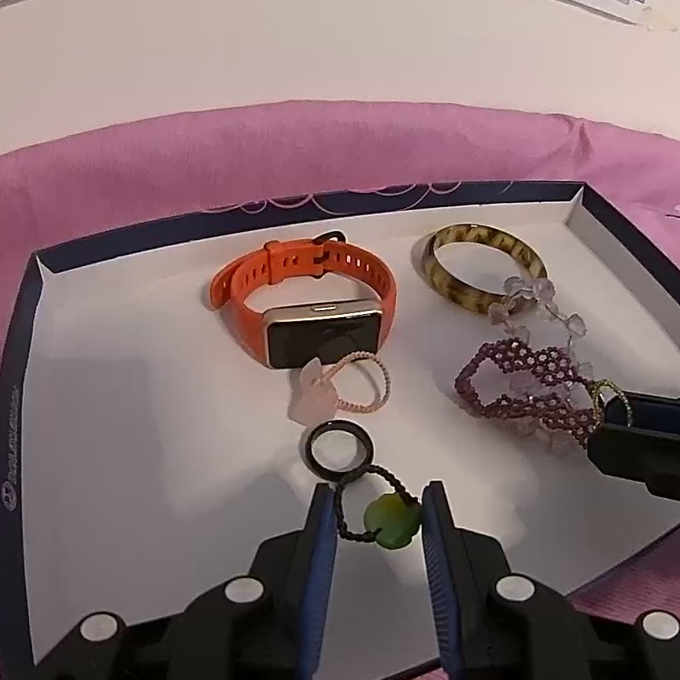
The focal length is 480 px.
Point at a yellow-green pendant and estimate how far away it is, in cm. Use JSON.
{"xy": [396, 522], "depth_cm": 13.2}
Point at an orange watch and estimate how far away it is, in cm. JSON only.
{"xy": [282, 338], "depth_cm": 16.5}
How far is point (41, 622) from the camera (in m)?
0.095
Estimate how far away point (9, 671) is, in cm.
7.3
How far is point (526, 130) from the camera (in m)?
0.300
